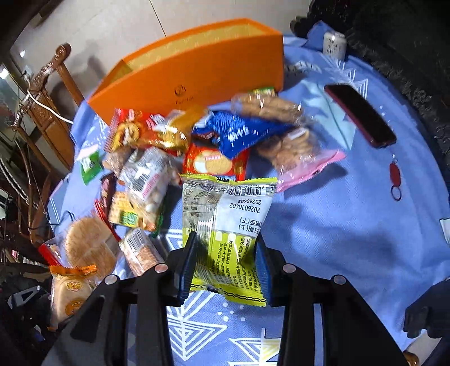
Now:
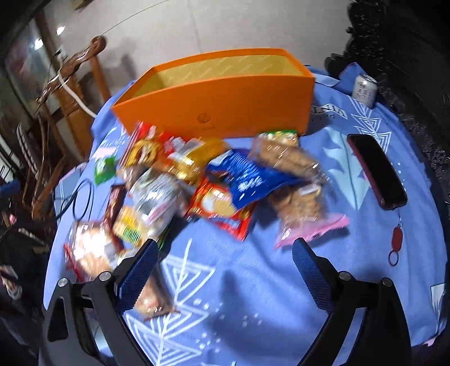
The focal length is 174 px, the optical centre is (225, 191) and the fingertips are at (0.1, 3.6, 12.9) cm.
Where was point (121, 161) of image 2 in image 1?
[106, 148]
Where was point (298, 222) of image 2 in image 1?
[294, 162]
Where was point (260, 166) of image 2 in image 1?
[245, 118]
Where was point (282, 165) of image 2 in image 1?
[266, 113]
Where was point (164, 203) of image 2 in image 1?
[156, 173]
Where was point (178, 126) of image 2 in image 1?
[156, 103]
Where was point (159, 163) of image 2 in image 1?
[144, 140]
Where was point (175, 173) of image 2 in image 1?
[161, 144]
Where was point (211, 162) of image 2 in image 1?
[195, 126]
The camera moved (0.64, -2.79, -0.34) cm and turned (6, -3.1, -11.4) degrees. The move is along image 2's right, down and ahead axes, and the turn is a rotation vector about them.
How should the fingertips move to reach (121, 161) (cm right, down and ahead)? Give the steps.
Same point in image 1: (106, 148)
Lens distortion: too large to triangulate
Depth by eye: about 21.8 cm
Right of the camera: about -15.2 cm
Down from the camera: about -4.5 cm
Offset = (right, down, depth) - fingertips = (-15.2, -4.5, 21.8) - (0.1, 3.6, 12.9) = (-15.3, -8.1, 8.9) cm
Between the fingers? no
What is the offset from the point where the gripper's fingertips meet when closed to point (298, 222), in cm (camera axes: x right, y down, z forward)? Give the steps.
Same point in image 1: (294, 162)
Lens distortion: too large to triangulate
Depth by eye: about 16.4 cm
Right of the camera: about 7.3 cm
Down from the camera: about 3.1 cm
Offset = (right, down, depth) - fingertips = (7.3, 3.1, 16.4) - (0.1, 3.6, 12.9) = (7.2, -0.5, 3.5) cm
Between the fingers? no
